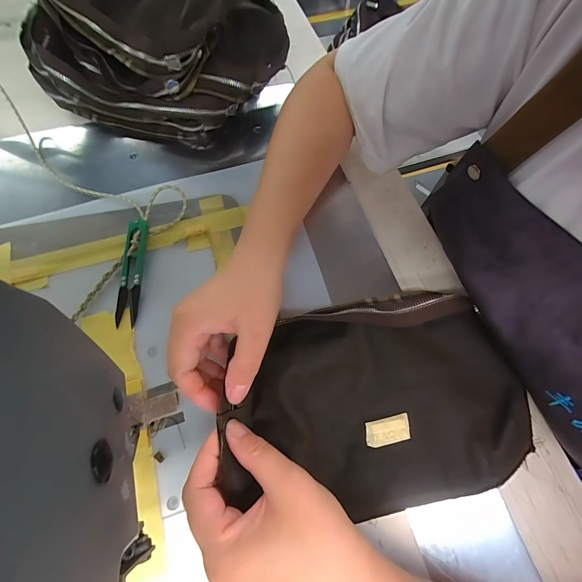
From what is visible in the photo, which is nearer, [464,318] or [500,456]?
[500,456]

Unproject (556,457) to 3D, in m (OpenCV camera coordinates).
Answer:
(0.214, 0.135, 0.229)

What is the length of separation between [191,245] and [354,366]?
0.20 metres

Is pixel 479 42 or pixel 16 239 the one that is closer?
pixel 479 42

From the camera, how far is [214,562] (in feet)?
0.47

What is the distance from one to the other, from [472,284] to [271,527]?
22.9 cm

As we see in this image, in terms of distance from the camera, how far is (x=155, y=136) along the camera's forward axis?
1.128 feet

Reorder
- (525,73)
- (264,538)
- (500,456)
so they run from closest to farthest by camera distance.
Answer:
(264,538), (525,73), (500,456)

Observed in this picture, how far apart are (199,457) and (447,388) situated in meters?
0.20

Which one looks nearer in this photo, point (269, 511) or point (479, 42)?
point (269, 511)

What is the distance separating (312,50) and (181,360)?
492mm

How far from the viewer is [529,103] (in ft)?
0.61

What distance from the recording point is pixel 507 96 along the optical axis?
7.99 inches

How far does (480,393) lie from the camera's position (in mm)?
232

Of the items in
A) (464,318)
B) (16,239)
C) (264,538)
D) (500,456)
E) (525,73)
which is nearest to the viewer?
(264,538)

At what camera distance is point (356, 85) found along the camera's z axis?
0.26 metres

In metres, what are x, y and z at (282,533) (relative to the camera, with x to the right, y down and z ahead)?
(-0.004, 0.125, 0.147)

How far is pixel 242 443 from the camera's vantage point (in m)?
0.18

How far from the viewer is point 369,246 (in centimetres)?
44.2

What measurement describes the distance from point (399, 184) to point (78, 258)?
35.4 centimetres

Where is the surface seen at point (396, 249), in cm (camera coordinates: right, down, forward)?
(11.1, -4.4, 30.0)

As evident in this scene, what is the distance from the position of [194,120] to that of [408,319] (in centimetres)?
31.3

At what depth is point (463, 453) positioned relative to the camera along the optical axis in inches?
8.53
